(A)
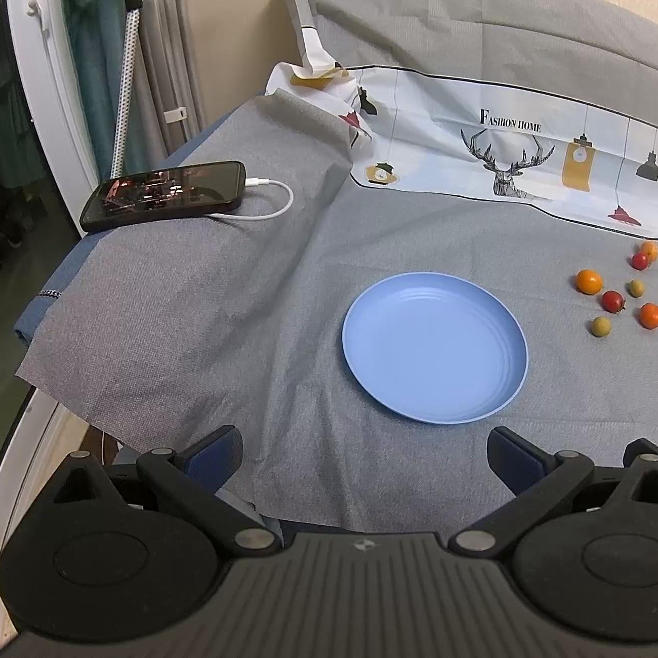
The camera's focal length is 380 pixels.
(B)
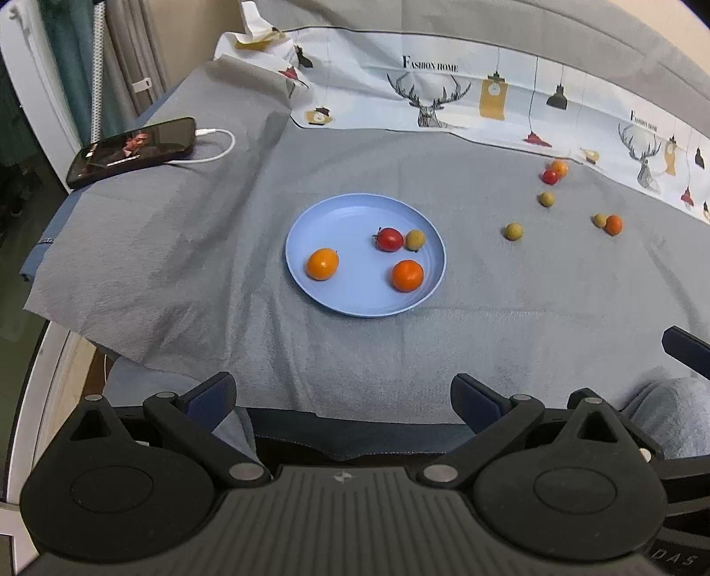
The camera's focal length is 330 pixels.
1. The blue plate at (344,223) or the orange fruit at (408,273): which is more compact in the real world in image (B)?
The orange fruit.
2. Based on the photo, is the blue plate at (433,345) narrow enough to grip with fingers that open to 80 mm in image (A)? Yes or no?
No.
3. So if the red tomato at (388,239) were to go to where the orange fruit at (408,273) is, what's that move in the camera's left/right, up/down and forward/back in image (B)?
17 mm right, 44 mm down and 32 mm back.
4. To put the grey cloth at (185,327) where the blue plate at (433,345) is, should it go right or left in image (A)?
Right.
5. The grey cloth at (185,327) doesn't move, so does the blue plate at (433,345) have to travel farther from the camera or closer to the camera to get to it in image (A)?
Closer.
